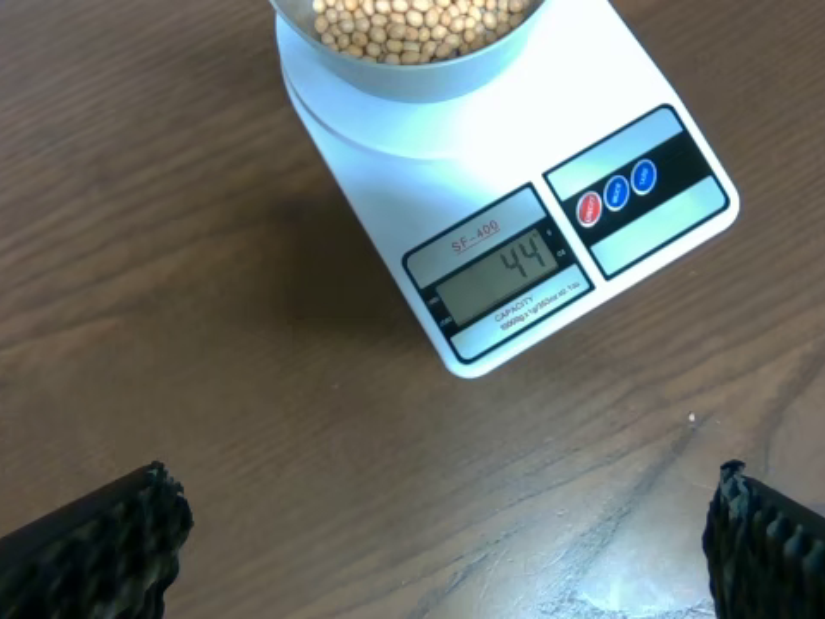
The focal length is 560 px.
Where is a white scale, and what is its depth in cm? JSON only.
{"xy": [535, 188], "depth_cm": 24.6}
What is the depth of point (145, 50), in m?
0.292
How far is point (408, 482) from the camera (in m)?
0.248
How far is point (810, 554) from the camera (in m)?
0.073
